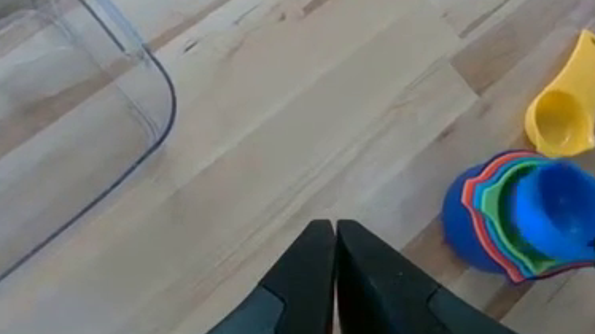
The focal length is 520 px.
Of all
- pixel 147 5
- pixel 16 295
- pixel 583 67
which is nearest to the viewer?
pixel 16 295

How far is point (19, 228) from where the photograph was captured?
33.0cm

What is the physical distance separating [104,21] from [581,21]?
393 mm

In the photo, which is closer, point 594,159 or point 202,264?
point 202,264

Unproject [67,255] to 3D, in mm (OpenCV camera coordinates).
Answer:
(-149, 57, 333)

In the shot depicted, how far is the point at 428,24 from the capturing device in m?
0.413

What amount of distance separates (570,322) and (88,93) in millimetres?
392

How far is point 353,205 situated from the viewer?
1.234 ft

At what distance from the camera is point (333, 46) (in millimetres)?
394

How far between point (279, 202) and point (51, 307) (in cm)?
16.2

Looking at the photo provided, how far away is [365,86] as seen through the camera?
393 millimetres

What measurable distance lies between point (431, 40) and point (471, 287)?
193mm

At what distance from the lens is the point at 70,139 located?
345mm

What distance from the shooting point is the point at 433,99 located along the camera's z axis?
403 mm

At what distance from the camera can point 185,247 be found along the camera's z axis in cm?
34.8

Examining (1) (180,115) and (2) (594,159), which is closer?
(1) (180,115)

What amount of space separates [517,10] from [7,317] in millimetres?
446

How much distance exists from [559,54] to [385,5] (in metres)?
0.156

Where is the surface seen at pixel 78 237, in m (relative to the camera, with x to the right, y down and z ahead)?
(-0.143, 0.046, 0.336)

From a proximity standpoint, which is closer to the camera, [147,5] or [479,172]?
[479,172]

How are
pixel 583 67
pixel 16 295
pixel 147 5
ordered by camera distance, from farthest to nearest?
1. pixel 583 67
2. pixel 147 5
3. pixel 16 295

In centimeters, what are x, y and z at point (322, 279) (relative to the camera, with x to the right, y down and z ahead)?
(0.4, 1.7, 7.7)

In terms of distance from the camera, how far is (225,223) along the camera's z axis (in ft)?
1.169
